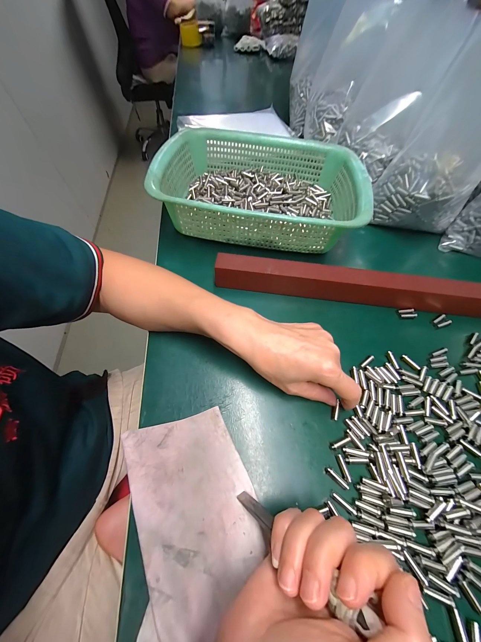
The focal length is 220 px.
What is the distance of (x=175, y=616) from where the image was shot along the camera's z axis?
0.15m

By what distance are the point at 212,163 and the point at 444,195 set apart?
363mm

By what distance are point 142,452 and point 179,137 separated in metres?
0.43

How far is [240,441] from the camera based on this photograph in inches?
8.21

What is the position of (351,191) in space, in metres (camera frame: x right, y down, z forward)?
(0.164, -0.191, 0.329)

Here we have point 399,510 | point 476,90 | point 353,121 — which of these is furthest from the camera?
point 353,121

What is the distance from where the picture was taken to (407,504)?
18.6 centimetres

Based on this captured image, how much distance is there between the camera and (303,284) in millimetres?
277

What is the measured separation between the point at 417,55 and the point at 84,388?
67.3cm

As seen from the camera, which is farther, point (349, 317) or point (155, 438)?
point (349, 317)

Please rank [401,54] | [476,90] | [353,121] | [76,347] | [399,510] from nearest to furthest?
[399,510] < [476,90] < [401,54] < [353,121] < [76,347]

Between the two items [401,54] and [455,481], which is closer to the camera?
[455,481]

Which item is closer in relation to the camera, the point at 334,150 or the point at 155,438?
the point at 155,438

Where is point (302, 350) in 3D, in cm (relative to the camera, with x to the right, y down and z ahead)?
(5.4, 2.6, 19.3)

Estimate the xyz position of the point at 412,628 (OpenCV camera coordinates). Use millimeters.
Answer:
(75, 134, 97)

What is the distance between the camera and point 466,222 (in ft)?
1.13

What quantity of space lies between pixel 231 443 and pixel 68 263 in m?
0.22

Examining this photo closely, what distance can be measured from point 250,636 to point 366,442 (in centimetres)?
15.6

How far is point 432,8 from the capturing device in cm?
26.5

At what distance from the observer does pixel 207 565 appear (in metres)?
0.16

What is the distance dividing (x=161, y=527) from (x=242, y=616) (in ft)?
0.26

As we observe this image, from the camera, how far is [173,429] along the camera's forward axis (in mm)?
206

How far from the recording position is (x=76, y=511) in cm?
28.2
